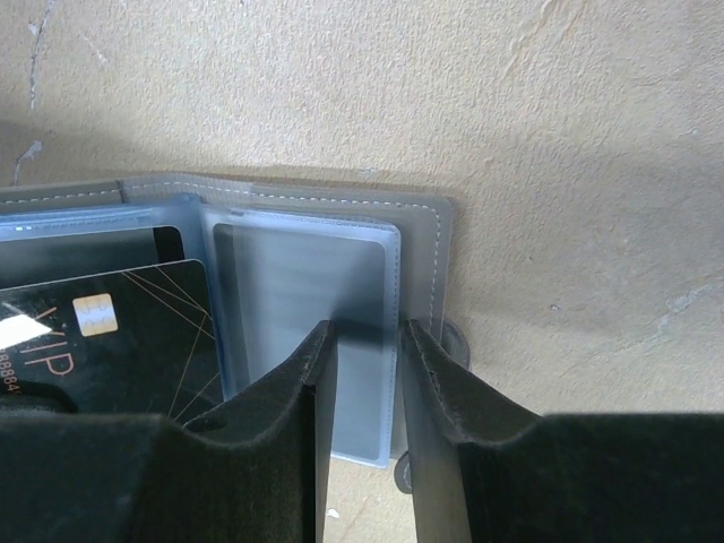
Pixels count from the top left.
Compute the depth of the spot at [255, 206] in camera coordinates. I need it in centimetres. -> 14.9 cm
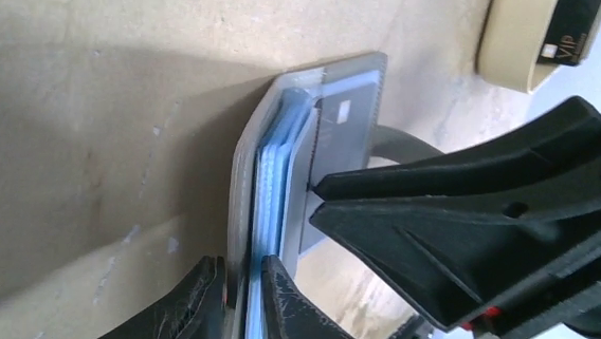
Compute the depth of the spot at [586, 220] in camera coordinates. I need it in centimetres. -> 17.0 cm
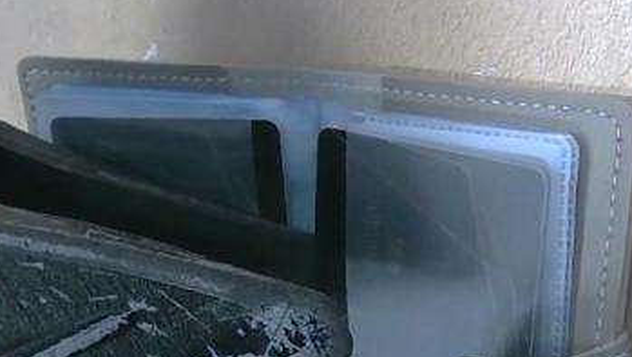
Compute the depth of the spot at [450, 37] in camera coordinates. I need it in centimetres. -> 15.7 cm
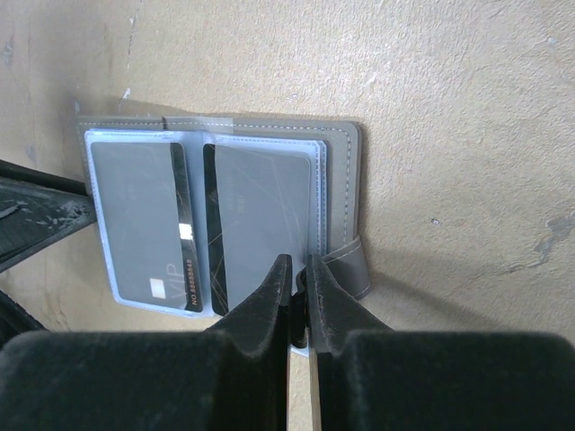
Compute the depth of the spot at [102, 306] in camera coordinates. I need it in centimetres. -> 29.7 cm
